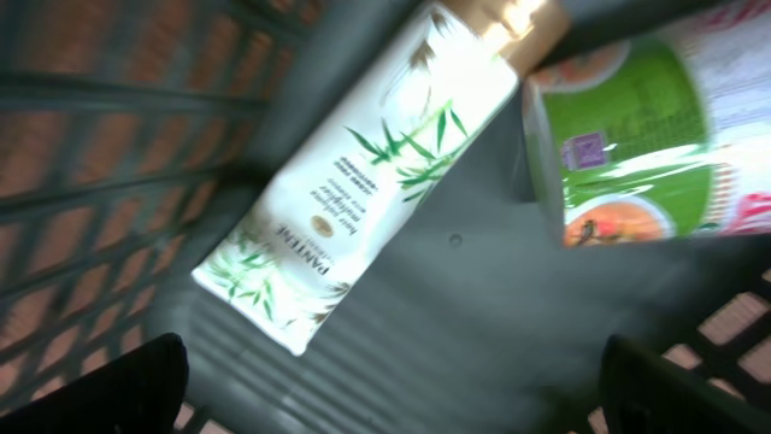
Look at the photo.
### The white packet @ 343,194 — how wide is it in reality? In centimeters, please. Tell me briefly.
The physical width of the white packet @ 343,194 comes out to 5 cm.

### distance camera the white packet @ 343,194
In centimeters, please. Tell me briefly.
Measured from the camera, the white packet @ 343,194 is 17 cm away.

